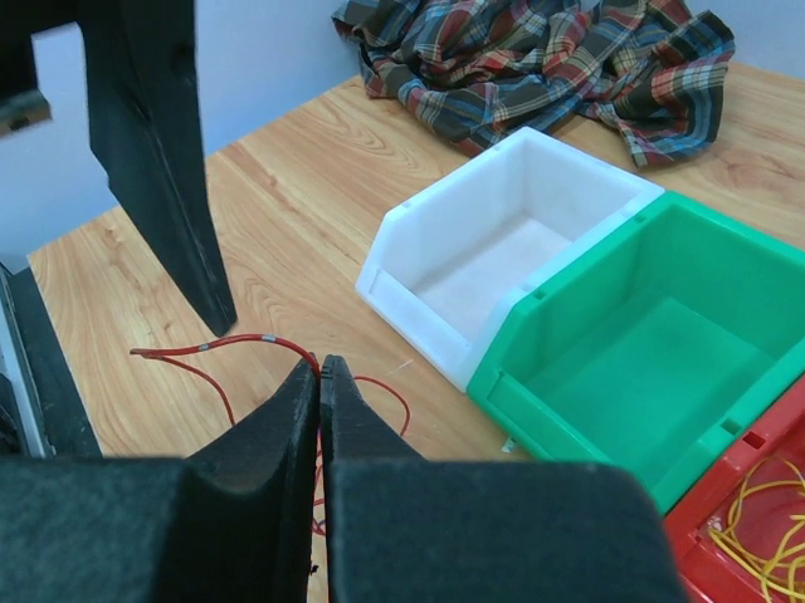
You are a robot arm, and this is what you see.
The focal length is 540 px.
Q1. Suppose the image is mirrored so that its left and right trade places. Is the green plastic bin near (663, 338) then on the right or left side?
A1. left

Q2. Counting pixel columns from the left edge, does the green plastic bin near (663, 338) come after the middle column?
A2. yes

